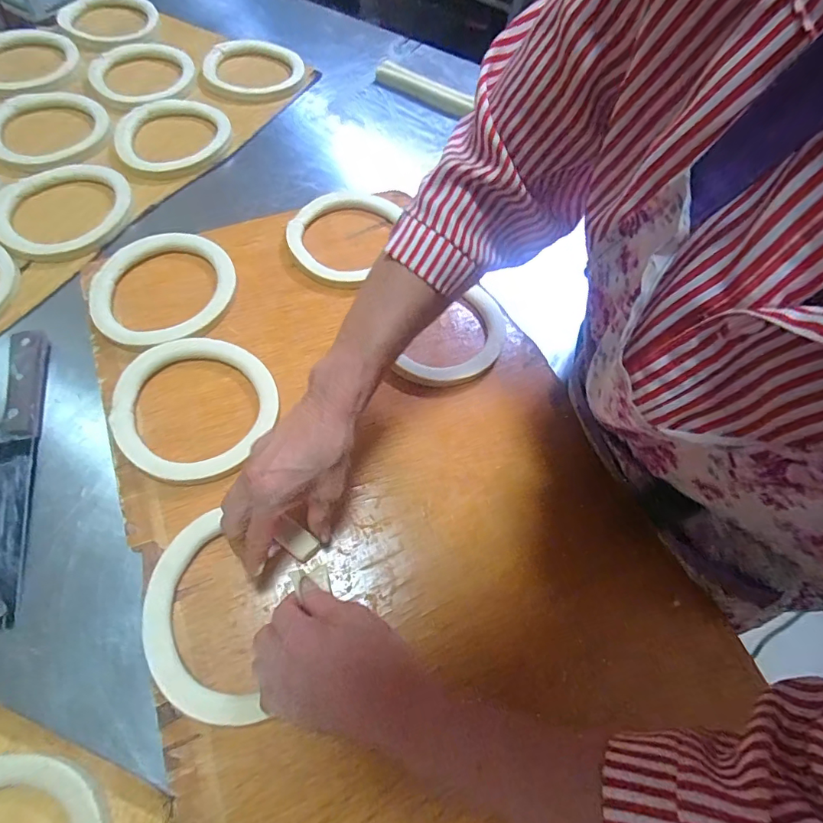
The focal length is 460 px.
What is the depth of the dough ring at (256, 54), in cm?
73.2
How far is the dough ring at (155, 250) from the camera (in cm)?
51.9
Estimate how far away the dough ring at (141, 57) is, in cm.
69.5
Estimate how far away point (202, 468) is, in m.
0.44
